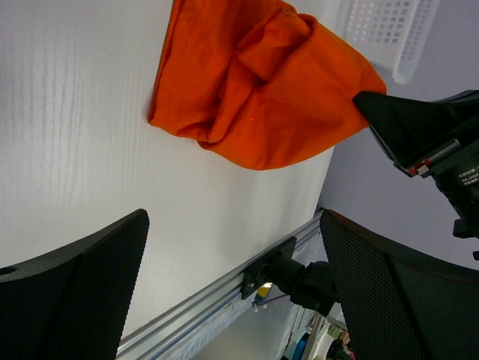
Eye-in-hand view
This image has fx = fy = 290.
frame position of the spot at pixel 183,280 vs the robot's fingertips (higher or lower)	lower
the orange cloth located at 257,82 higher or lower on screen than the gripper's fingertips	higher
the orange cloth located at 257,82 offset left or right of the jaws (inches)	right: 0.8
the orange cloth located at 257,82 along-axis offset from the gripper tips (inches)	6.7
